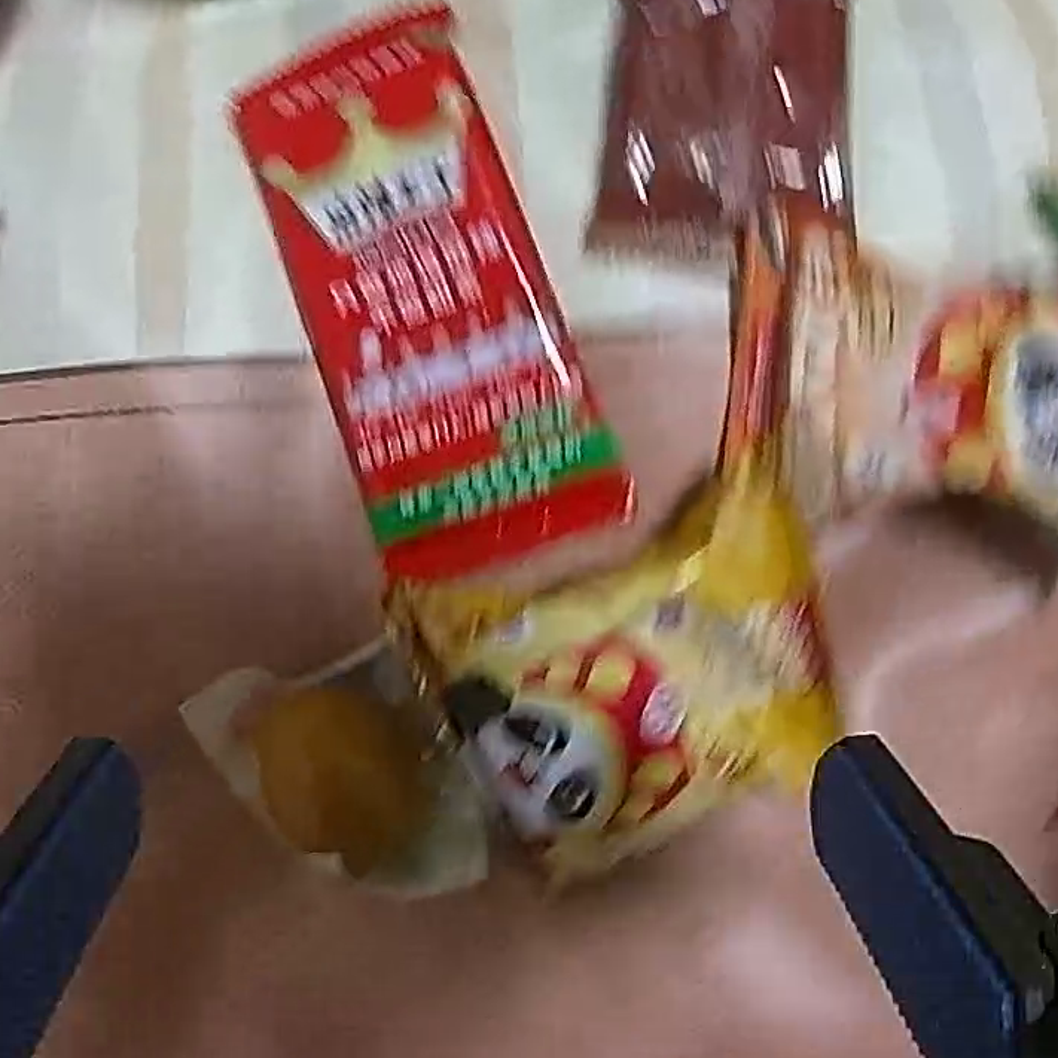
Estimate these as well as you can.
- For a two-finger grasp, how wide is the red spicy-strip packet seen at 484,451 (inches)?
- Roughly 2.1 inches.
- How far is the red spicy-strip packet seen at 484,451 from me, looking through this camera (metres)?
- The camera is 0.193 metres from the red spicy-strip packet seen at 484,451.
